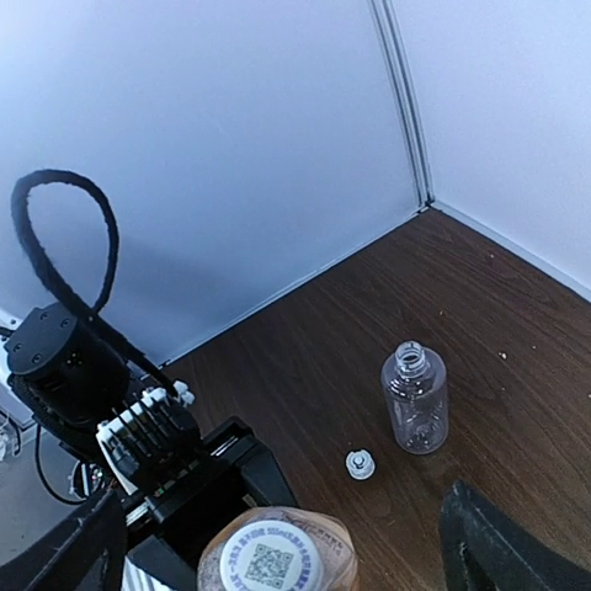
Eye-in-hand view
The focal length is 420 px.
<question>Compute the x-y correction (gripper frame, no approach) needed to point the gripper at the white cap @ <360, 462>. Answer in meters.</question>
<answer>Right: 0.096m / down: 0.285m</answer>
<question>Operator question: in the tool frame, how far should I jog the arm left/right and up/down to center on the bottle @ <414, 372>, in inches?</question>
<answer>Right: 5.1in / down: 5.3in</answer>
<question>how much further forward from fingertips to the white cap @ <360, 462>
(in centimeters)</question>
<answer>~28.4cm</answer>
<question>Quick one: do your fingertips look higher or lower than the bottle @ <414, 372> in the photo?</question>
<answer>Lower</answer>
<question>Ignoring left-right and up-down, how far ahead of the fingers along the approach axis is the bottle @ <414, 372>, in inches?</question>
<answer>~10.1in</answer>
